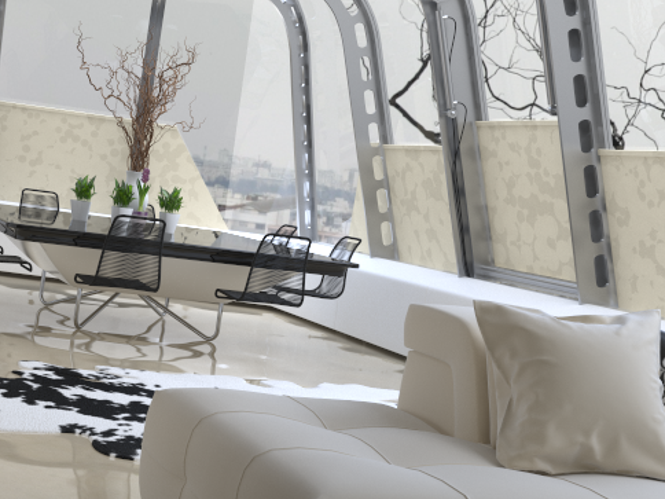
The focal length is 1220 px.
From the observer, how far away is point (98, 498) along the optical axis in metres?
4.37

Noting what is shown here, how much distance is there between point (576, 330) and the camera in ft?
12.5

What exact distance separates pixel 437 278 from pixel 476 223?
54 centimetres

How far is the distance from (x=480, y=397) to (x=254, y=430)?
84 centimetres

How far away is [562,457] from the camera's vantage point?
3652 millimetres

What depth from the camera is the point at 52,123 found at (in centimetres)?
1202

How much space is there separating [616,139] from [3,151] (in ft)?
21.5

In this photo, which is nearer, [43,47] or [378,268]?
[378,268]

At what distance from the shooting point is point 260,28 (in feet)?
39.5

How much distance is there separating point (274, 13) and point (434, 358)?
817 cm

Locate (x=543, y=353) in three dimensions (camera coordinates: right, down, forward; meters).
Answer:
(0.62, 0.31, 3.75)

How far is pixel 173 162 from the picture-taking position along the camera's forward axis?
12.3m

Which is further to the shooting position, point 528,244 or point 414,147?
point 414,147

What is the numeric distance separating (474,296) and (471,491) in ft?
18.7

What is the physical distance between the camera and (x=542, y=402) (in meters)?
3.68

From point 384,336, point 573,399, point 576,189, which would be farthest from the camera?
point 384,336

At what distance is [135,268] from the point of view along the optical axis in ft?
25.0

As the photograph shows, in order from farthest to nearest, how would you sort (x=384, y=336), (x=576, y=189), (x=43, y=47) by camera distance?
(x=43, y=47) → (x=384, y=336) → (x=576, y=189)

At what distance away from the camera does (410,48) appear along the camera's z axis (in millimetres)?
10233

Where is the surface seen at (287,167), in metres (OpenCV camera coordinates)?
(-0.46, -0.85, 12.59)

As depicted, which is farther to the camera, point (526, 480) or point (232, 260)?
point (232, 260)

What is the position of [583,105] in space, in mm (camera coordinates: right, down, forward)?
(1633, -951, 8135)

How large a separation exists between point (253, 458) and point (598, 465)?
3.43 feet
